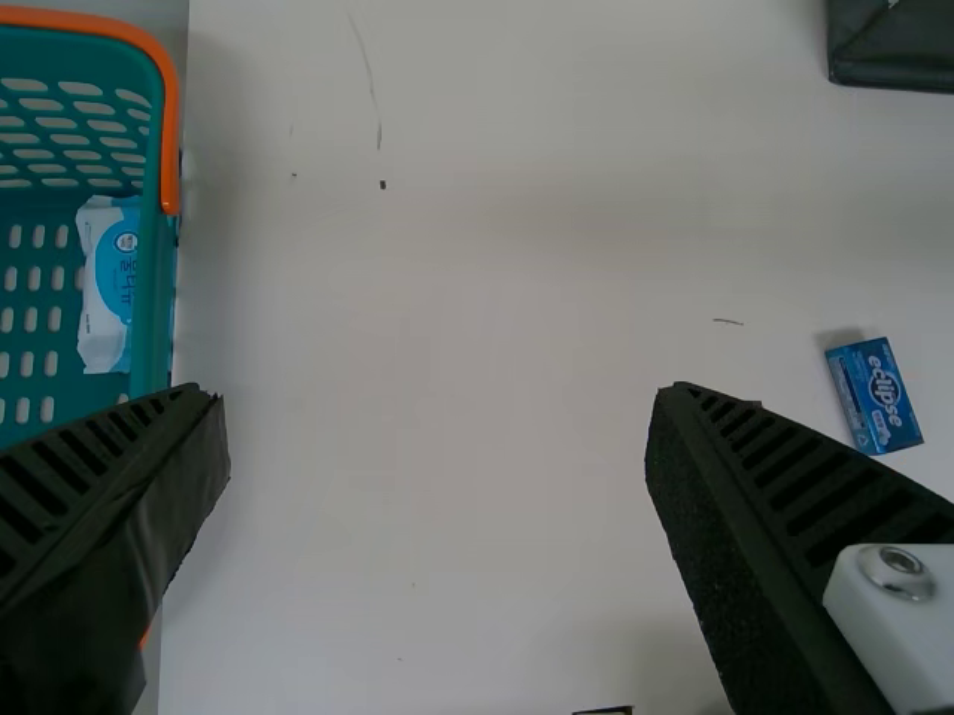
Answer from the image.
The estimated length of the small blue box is 7.4 centimetres.
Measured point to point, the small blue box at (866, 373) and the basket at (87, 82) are 54.7 centimetres apart.
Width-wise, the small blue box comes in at 4.0 centimetres.
